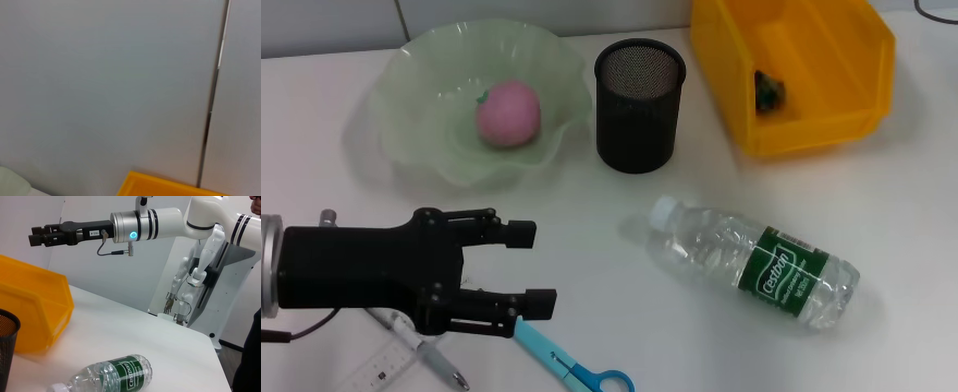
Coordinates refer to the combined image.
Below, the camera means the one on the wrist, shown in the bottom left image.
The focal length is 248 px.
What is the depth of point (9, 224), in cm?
56.5
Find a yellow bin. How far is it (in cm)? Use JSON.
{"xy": [32, 314], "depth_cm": 39.3}
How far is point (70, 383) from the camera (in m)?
0.34
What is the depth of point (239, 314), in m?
2.68
